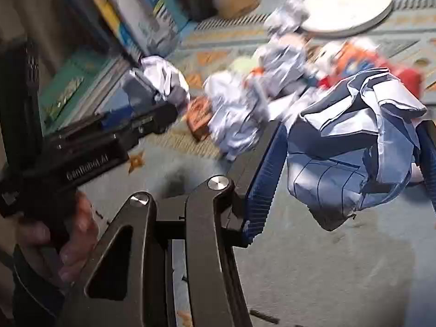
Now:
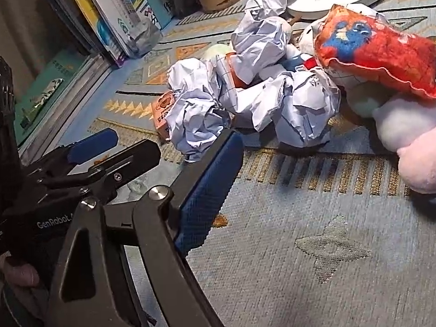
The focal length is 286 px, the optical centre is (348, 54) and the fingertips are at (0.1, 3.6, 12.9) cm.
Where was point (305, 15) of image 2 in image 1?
[317, 33]
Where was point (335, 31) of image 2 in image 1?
[347, 64]
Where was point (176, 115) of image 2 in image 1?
[219, 122]
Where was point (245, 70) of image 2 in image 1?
[274, 86]
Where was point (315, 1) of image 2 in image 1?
[326, 21]
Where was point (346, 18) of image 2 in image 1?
[356, 54]
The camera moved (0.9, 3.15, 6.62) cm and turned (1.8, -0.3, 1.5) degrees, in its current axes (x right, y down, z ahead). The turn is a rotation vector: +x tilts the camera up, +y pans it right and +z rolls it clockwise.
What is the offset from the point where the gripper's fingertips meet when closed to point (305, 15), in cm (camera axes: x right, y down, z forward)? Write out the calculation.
Match in image 1: (317, 33)
Lens distortion: small
Corrected for the turn = (317, 33) rotated by (-1.8, 0.3, -1.5) degrees = (318, 43)
Parallax in y = 43 − 15 = 28 px
Pixels from centre = 43 − 54 = -11 px
Depth = (focal length × move down − pixels from centre × move ahead) ÷ parallax = (286 × 3.15 − (-11) × 6.62) ÷ 28 = (900.9 − (-72.82)) ÷ 28 = 973.72 ÷ 28 = 34.8 cm
Right of the camera ≈ -5.4 cm
Down from the camera ≈ -4.7 cm
Offset = (right, down, depth) − fingertips = (-5.4, -4.7, 34.8) − (0.1, 3.6, 12.9) = (-5.5, -8.3, 21.9) cm
Is that point where the fingertips would close? no
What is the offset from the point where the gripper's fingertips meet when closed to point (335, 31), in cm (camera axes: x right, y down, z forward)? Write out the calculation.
Match in image 1: (347, 64)
Lens distortion: small
Corrected for the turn = (347, 64) rotated by (-1.8, 0.3, -1.5) degrees = (349, 73)
Parallax in y = 73 − 31 = 42 px
Pixels from centre = 73 − 54 = 19 px
Depth = (focal length × move down − pixels from centre × move ahead) ÷ parallax = (286 × 3.15 − 19 × 6.62) ÷ 42 = (900.9 − 125.78) ÷ 42 = 775.12 ÷ 42 = 18.5 cm
Right of the camera = (x − centre x) × depth ÷ focal length = (335 − 348) × 18.5 ÷ 286 = -0.8 cm
Down from the camera = (y − centre y) × depth ÷ focal length = (31 − 54) × 18.5 ÷ 286 = -1.5 cm
Offset = (right, down, depth) − fingertips = (-0.8, -1.5, 18.5) − (0.1, 3.6, 12.9) = (-0.9, -5.1, 5.6) cm
Is that point where the fingertips would close? no
